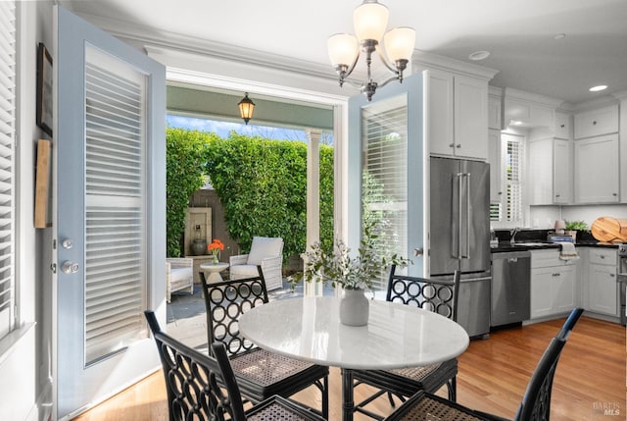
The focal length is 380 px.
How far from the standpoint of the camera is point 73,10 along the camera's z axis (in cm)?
263

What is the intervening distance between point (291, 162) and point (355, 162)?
3.53 m

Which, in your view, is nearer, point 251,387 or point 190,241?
point 251,387

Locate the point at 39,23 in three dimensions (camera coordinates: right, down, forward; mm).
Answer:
(-1555, -1063, 2131)

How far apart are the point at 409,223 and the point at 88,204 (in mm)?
2326

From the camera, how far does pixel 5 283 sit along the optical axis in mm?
1668

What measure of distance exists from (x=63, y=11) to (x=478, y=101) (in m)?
3.40

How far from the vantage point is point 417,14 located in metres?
2.71

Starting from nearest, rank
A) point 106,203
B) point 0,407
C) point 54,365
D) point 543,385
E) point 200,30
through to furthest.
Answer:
point 543,385 < point 0,407 < point 54,365 < point 106,203 < point 200,30

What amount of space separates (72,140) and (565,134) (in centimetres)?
557

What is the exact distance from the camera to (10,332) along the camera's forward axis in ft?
5.44

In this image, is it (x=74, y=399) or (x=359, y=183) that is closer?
(x=74, y=399)

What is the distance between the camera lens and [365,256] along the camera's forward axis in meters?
1.55

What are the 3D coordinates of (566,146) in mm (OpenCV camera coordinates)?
(3373, -848, 4996)

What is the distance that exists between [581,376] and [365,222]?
6.68ft

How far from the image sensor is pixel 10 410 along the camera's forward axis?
1.61 m

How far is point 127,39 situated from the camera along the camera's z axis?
9.47 ft

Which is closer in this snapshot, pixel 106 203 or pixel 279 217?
pixel 106 203

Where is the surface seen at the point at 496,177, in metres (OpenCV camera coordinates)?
(2.12, -0.39, 4.35)

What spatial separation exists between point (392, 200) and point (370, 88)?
1373mm

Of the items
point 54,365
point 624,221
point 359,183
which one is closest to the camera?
point 54,365

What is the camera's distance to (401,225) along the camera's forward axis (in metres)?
3.22

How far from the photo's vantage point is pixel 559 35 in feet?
10.0
